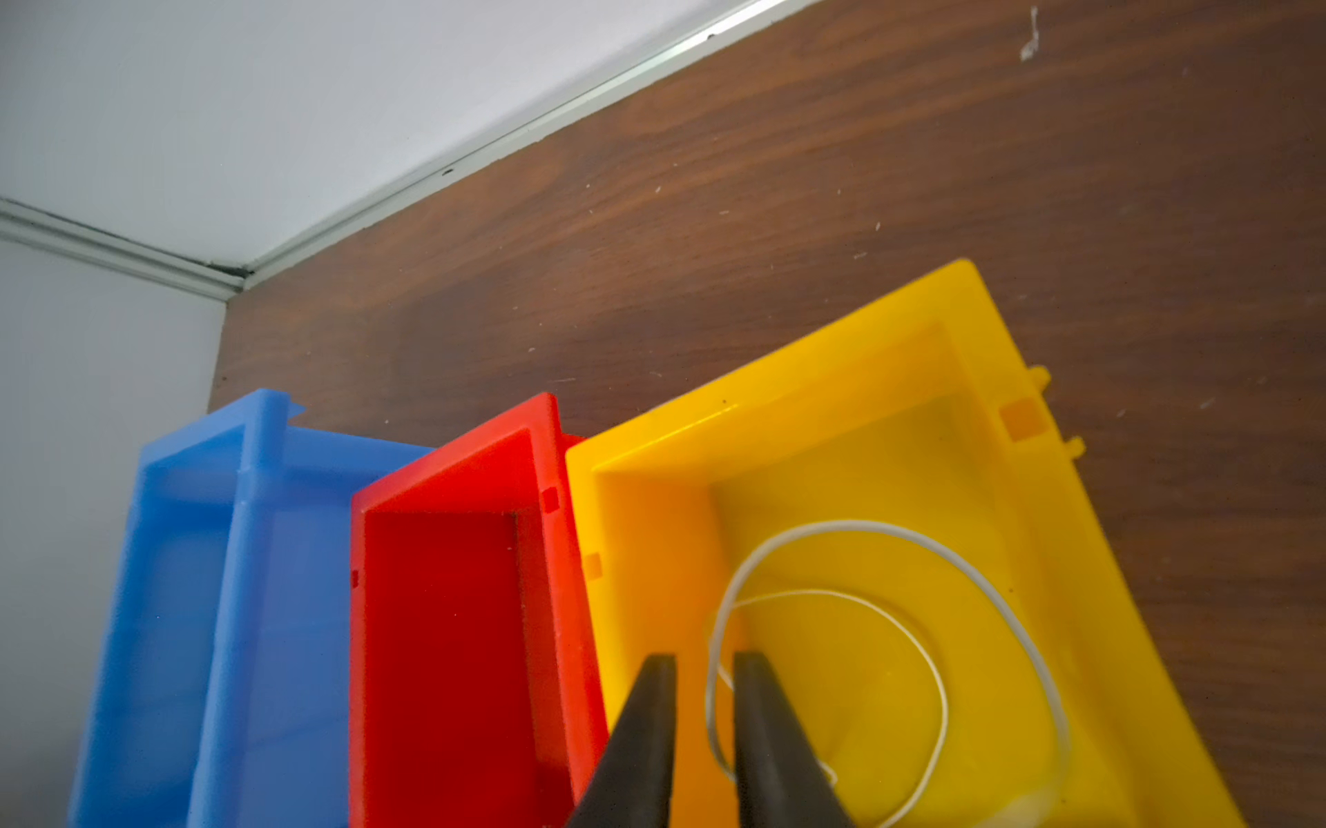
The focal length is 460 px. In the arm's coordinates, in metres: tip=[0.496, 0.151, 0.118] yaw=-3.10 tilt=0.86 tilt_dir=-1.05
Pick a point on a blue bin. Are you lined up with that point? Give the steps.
Blue bin: pixel (218, 722)
Where the gripper would land if lowered straight down: (802, 625)
Error right in the picture ≈ -0.175 m
Error up in the picture ≈ -0.030 m
Picture right, in the arm's axes = (cos(yaw), sin(yaw)) = (cos(-3.10), sin(-3.10)) = (-0.999, -0.042)
Picture up, in the arm's axes = (-sin(yaw), cos(yaw)) = (0.042, -0.999)
Move = error right · picture right + error up · picture up = -0.175 · (-0.999, -0.042) + (-0.030) · (0.042, -0.999) = (0.174, 0.037) m
Target = tip + move = (0.496, 0.151) + (0.174, 0.037) = (0.670, 0.188) m
Distance to move = √(0.174² + 0.037²) = 0.178 m
Lined up (within 0.02 m)? 0.178 ≥ 0.02, so no
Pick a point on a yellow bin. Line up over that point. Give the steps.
Yellow bin: pixel (891, 421)
Where the gripper would land if lowered straight down: (802, 625)
Error right in the picture ≈ 0.039 m
Error up in the picture ≈ 0.068 m
Picture right, in the arm's axes = (cos(yaw), sin(yaw)) = (cos(-3.10), sin(-3.10)) = (-0.999, -0.042)
Picture up, in the arm's axes = (-sin(yaw), cos(yaw)) = (0.042, -0.999)
Move = error right · picture right + error up · picture up = 0.039 · (-0.999, -0.042) + 0.068 · (0.042, -0.999) = (-0.036, -0.070) m
Target = tip + move = (0.496, 0.151) + (-0.036, -0.070) = (0.460, 0.081) m
Distance to move = √((-0.036)² + (-0.070)²) = 0.079 m
Already lined up (within 0.02 m)? 0.079 ≥ 0.02, so no
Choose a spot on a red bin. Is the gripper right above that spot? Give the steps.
Red bin: pixel (476, 697)
Where the gripper would land if lowered straight down: (802, 625)
Error right in the picture ≈ -0.147 m
Error up in the picture ≈ -0.037 m
Picture right, in the arm's axes = (cos(yaw), sin(yaw)) = (cos(-3.10), sin(-3.10)) = (-0.999, -0.042)
Picture up, in the arm's axes = (-sin(yaw), cos(yaw)) = (0.042, -0.999)
Move = error right · picture right + error up · picture up = -0.147 · (-0.999, -0.042) + (-0.037) · (0.042, -0.999) = (0.145, 0.043) m
Target = tip + move = (0.496, 0.151) + (0.145, 0.043) = (0.641, 0.194) m
Distance to move = √(0.145² + 0.043²) = 0.151 m
Lined up (within 0.02 m)? 0.151 ≥ 0.02, so no
